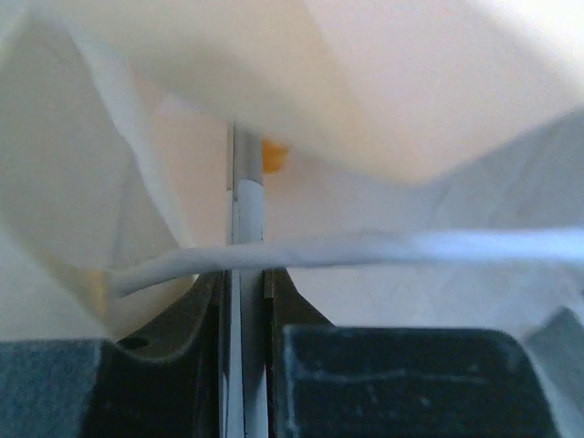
The camera is separated from the spot at (x=61, y=380) by 32 mm.
The range from the camera to the spot at (x=205, y=322) is 85 mm.
The camera sees the spot at (x=298, y=398) at a depth of 32 mm.
The depth of the spot at (x=261, y=414) is 106 mm.
Looking through the camera, the spot at (x=245, y=231) is about 131 mm away.
The range from the camera to the spot at (x=254, y=422) is 105 mm.
The photo places the spot at (x=206, y=353) at a depth of 80 mm.
A string stretched from the spot at (x=245, y=231) to the spot at (x=61, y=380) would measure 100 mm.
